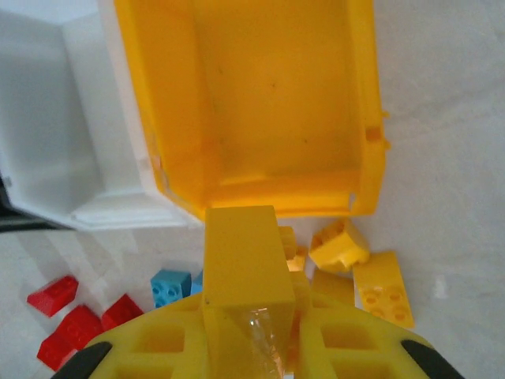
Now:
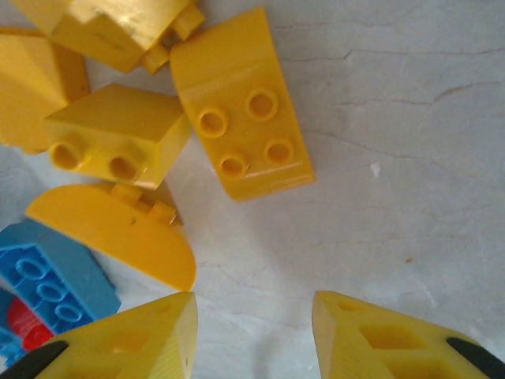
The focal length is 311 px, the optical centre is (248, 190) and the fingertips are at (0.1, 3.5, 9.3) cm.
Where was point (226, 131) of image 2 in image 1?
[376, 304]
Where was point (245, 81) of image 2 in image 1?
[387, 286]
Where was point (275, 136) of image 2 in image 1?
[399, 309]
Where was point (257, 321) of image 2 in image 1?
out of view
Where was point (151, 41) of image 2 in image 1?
[348, 265]
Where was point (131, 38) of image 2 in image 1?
[343, 265]
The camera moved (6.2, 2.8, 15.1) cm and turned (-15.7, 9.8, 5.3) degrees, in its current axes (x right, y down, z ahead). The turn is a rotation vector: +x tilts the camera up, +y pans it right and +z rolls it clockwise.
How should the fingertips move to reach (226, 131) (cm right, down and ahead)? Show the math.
Same point in image 1: (376, 304)
Lens distortion: small
With the camera's turn undone = (376, 304) rotated by (15.7, -9.8, -5.3) degrees = (317, 202)
Shift in x = 317 − 226 = 91 px
Pixels from centre = 317 − 248 = 69 px
Depth = (focal length × move right − pixels from centre × move ahead) ÷ shift = (311 × 6.2 − 69 × 15.1) ÷ 91 = (1928.2 − 1041.9) ÷ 91 = 886.3 ÷ 91 = 9.7 cm
Right of the camera = (x − centre x) × depth ÷ focal length = (226 − 248) × 9.7 ÷ 311 = -0.7 cm
Down from the camera = (y − centre y) × depth ÷ focal length = (131 − 190) × 9.7 ÷ 311 = -1.8 cm
From the fingertips = (right, down, depth) − fingertips = (-0.7, -1.8, 9.7) − (0.1, 3.5, 9.3) = (-0.8, -5.3, 0.4) cm
Between the fingers? no
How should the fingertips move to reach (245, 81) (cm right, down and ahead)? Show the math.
Same point in image 1: (387, 286)
Lens distortion: small
With the camera's turn undone = (387, 286) rotated by (15.7, -9.8, -5.3) degrees = (327, 185)
Shift in y = 185 − 81 = 104 px
Pixels from centre = 185 − 190 = -5 px
Depth = (focal length × move down − pixels from centre × move ahead) ÷ shift = (311 × 2.8 − (-5) × 15.1) ÷ 104 = (870.8 − (-75.5)) ÷ 104 = 946.3 ÷ 104 = 9.1 cm
Right of the camera = (x − centre x) × depth ÷ focal length = (245 − 248) × 9.1 ÷ 311 = -0.1 cm
Down from the camera = (y − centre y) × depth ÷ focal length = (81 − 190) × 9.1 ÷ 311 = -3.2 cm
From the fingertips = (right, down, depth) − fingertips = (-0.1, -3.2, 9.1) − (0.1, 3.5, 9.3) = (-0.2, -6.7, -0.2) cm
Between the fingers? no
